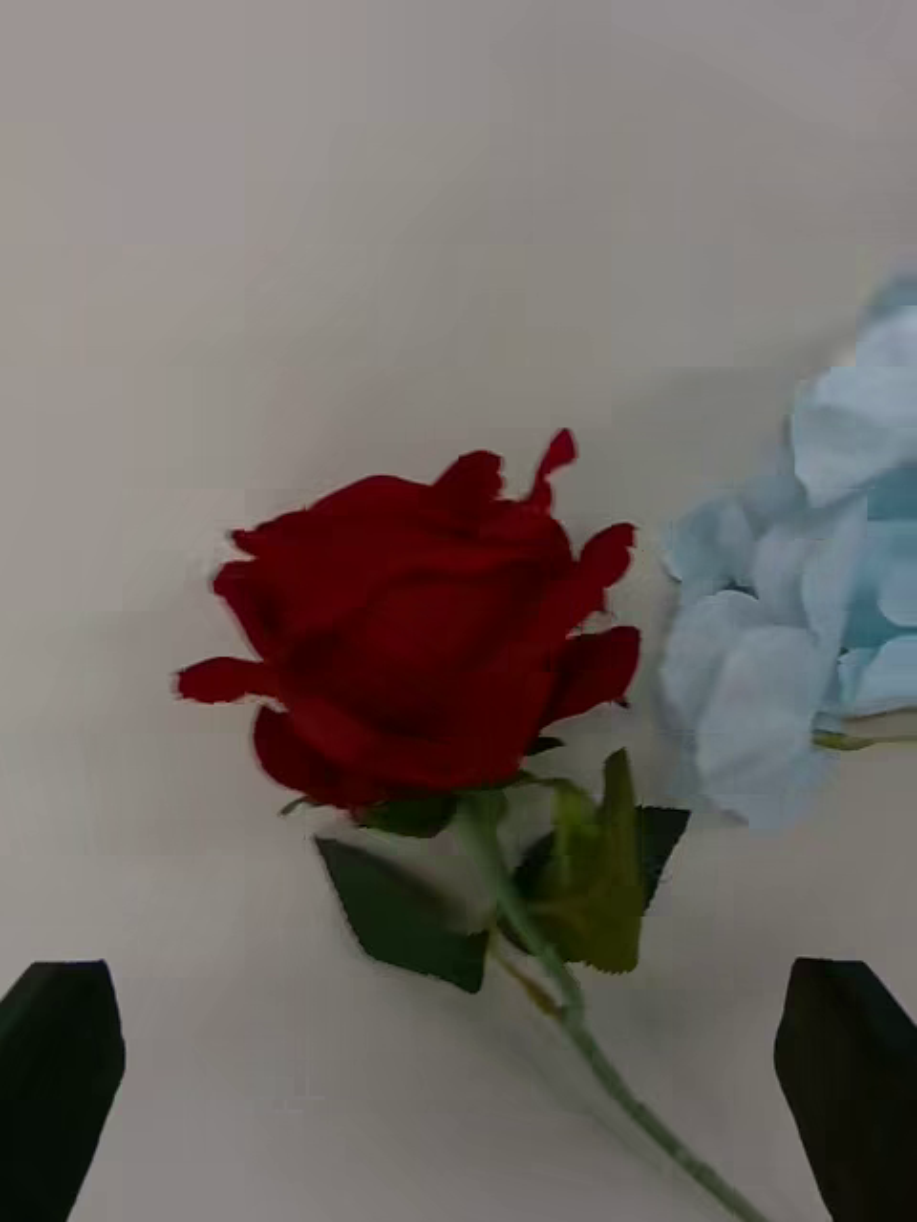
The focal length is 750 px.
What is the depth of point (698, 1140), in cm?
22.8
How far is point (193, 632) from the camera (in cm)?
18.7
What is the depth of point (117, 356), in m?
0.18
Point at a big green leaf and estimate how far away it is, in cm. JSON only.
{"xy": [390, 913], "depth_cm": 20.3}
